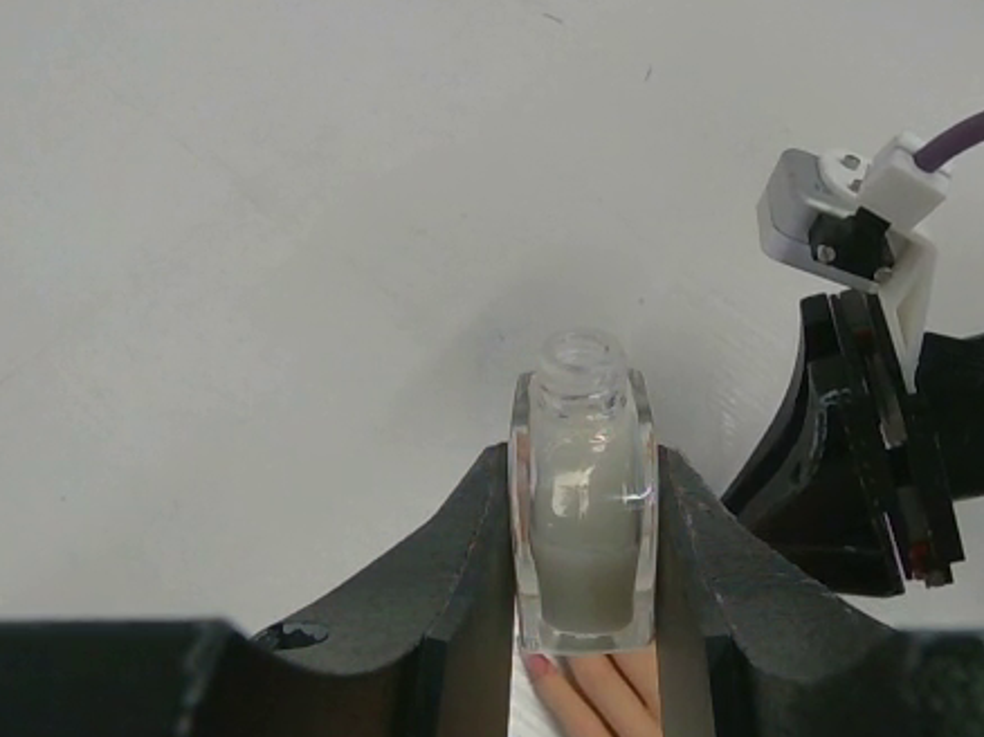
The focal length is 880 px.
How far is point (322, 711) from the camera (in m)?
0.044
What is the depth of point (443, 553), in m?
0.099
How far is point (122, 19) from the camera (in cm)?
46.0
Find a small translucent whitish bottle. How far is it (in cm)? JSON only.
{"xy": [580, 448], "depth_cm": 12.0}
